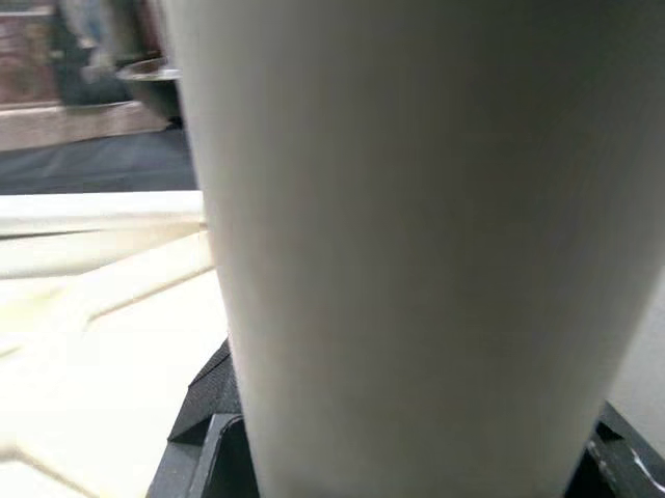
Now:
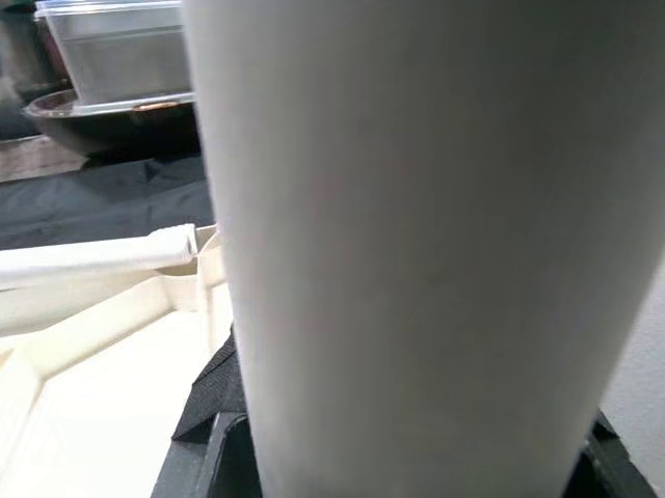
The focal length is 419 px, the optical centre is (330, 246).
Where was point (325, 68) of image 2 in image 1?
out of view
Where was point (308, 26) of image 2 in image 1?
out of view
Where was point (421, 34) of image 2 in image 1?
out of view
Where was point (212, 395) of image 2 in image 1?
on the gripper
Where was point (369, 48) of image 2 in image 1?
out of view
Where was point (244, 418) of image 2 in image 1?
on the gripper
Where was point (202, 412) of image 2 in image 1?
on the gripper
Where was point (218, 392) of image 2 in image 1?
on the gripper
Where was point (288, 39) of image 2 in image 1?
out of view
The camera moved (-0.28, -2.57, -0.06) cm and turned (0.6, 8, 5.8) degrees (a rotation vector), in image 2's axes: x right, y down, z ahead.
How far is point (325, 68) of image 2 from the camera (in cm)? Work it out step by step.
Match in image 1: out of view, so can't triangulate
Estimated depth ≈ 4.0 cm
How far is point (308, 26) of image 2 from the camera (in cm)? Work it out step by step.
Match in image 1: out of view, so can't triangulate
Estimated depth ≈ 3.9 cm
